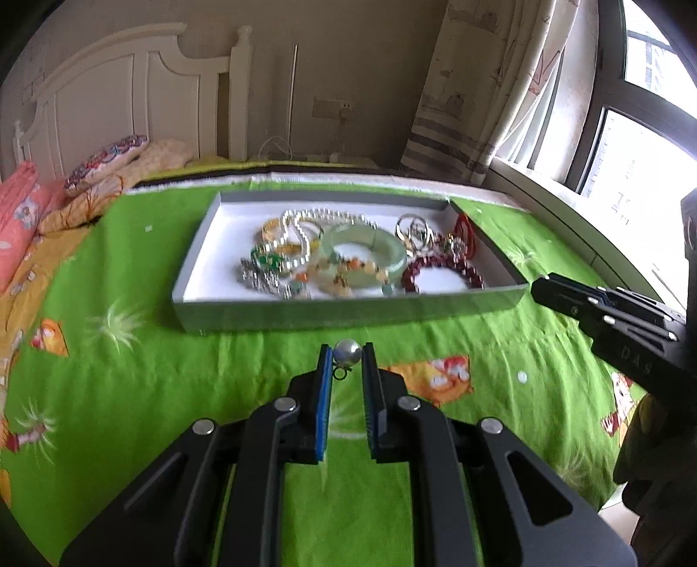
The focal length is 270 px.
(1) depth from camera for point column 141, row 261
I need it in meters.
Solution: Close to 0.21 m.
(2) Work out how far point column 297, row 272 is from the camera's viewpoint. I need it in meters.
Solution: Roughly 0.21 m.
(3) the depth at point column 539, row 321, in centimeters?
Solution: 22 cm.
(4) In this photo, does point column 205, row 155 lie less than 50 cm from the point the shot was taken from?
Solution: Nope
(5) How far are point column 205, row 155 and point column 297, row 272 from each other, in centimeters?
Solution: I get 101 cm.
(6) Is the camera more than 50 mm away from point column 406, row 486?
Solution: Yep
